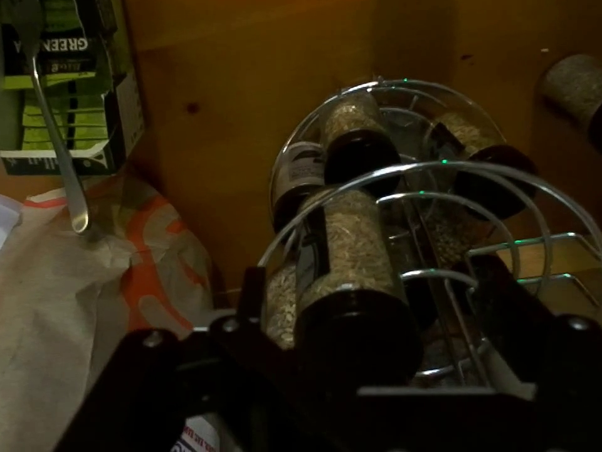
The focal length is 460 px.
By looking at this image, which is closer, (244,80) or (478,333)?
(478,333)

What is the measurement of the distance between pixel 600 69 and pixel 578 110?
33mm

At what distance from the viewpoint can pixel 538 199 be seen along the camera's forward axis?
388mm

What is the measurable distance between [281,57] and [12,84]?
0.17 meters

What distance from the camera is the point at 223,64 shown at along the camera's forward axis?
331mm

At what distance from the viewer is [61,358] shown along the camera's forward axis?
0.21m

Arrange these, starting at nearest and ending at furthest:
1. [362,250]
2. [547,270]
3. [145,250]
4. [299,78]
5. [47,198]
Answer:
1. [362,250]
2. [547,270]
3. [145,250]
4. [299,78]
5. [47,198]

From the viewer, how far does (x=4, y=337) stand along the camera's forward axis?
216mm

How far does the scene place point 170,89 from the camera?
0.34 metres

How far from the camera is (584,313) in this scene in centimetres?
33.5

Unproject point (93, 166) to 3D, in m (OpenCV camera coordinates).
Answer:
(-0.131, -0.037, 0.286)

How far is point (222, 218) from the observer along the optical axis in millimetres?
401

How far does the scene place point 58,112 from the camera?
29.3 cm

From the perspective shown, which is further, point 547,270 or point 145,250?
point 145,250

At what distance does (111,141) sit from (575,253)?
37.0 cm

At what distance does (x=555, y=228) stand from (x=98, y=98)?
373 millimetres

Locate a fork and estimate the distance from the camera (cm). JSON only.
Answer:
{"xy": [50, 125], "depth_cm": 27.6}

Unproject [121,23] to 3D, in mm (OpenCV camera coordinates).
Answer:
(-120, -135, 306)
